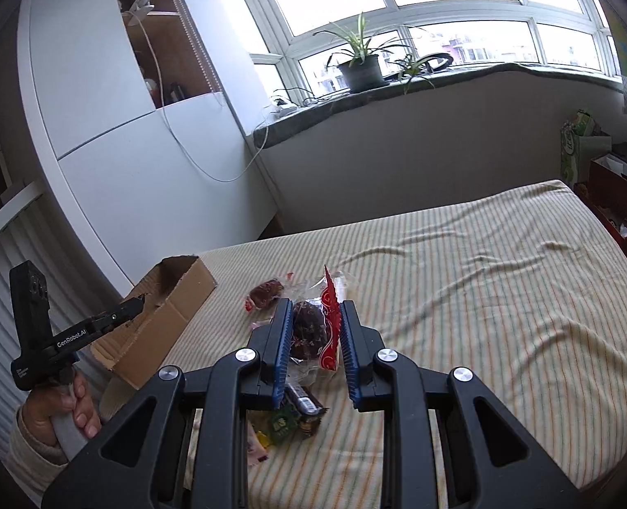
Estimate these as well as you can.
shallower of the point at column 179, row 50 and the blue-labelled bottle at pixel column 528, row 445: not visible
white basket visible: no
the loose sweets at pixel column 287, row 423 observed depth: 0.178 m
deeper of the point at column 200, row 306 and the point at column 314, row 360: the point at column 200, row 306
